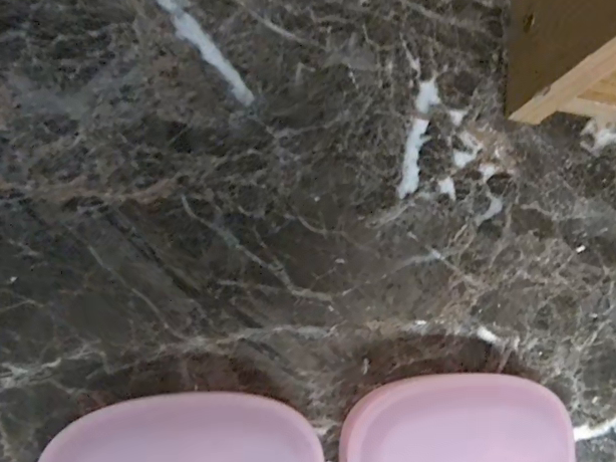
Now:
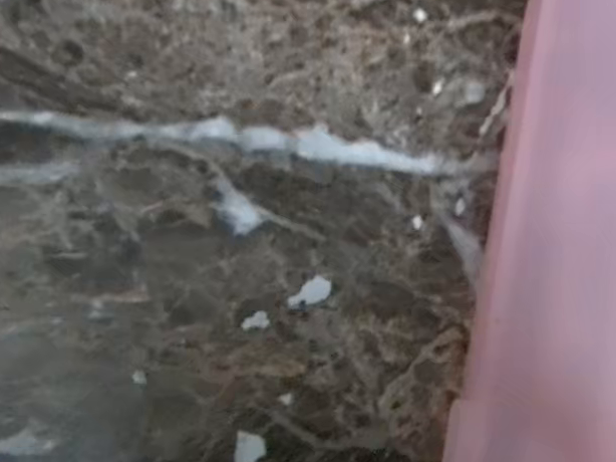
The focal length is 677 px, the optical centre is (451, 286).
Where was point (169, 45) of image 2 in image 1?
out of view
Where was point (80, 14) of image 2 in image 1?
out of view
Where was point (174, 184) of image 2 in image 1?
out of view
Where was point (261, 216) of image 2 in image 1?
out of view
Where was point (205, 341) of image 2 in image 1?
out of view
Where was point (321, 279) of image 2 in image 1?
out of view
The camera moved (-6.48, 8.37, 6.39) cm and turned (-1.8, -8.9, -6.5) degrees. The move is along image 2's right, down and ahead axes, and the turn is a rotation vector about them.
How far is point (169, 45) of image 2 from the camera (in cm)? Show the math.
Same point in image 1: out of view, so can't triangulate
Depth by eye: about 13.0 cm
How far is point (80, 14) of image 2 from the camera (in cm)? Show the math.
Same point in image 1: out of view, so can't triangulate
Depth by eye: about 12.7 cm
